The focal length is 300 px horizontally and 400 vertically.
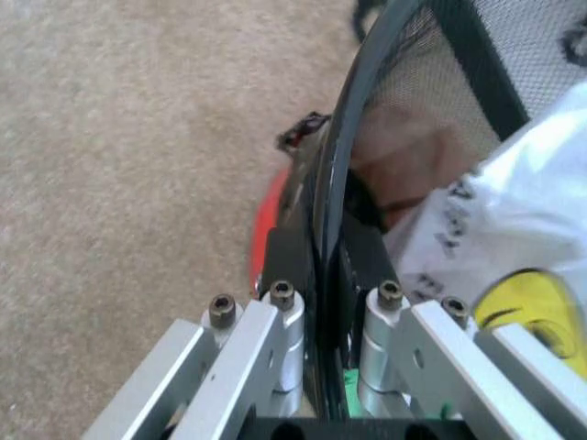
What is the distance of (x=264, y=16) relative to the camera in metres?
0.334

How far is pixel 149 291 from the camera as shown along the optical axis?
31.1 centimetres

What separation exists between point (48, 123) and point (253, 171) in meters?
0.197

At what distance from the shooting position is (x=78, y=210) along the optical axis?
0.286 meters

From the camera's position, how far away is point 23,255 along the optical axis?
0.892 ft

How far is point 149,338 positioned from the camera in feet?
1.015

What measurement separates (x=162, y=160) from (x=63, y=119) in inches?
3.56

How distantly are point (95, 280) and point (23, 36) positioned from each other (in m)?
0.176

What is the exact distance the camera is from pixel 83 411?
0.287 metres

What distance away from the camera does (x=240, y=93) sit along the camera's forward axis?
332 millimetres

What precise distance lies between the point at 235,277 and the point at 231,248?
0.025 m

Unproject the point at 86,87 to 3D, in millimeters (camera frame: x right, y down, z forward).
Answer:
(-198, -97, 284)

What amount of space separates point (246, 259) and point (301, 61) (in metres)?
0.186

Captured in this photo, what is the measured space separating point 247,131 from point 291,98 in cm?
6.1

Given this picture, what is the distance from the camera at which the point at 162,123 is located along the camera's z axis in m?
0.309

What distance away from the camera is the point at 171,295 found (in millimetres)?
318

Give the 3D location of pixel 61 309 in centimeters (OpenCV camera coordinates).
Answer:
(-22.1, 6.3, 28.3)

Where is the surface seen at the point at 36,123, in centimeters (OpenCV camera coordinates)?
(-23.6, -6.8, 27.2)
